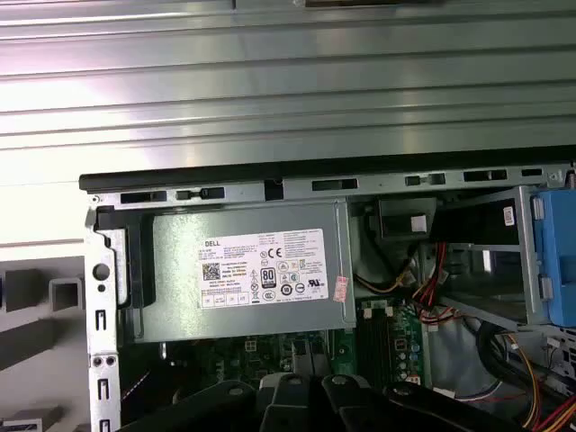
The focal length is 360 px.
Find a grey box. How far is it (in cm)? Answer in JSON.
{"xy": [176, 317], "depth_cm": 21.3}
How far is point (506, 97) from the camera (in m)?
0.389
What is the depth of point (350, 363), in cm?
35.0
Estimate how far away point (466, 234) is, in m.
0.289
